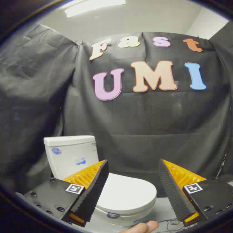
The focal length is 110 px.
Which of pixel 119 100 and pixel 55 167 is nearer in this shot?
pixel 55 167

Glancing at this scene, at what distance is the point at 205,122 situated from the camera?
0.646 metres

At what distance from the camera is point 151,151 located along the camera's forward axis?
0.751 meters

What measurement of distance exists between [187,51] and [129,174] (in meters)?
1.423

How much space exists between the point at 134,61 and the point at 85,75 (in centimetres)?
50.4

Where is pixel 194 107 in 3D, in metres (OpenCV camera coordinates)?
(0.597, -0.092, 0.666)

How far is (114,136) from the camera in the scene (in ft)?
2.777

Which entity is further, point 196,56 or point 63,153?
point 196,56

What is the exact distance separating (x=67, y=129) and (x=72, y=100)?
32.4 cm

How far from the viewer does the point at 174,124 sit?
72.1 cm

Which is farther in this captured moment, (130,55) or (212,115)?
(130,55)

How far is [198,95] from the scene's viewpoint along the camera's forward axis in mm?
653

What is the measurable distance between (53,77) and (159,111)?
3.289 ft

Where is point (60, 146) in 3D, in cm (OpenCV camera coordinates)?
(-31.4, 17.9, 49.9)

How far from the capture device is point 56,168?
1.435 ft

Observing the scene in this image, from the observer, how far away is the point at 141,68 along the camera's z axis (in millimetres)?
770

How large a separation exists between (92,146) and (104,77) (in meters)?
0.672

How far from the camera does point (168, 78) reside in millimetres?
710

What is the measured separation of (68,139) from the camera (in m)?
0.548

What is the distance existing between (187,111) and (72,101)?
1026 mm

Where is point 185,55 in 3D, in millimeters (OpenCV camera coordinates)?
(595, -681, 672)
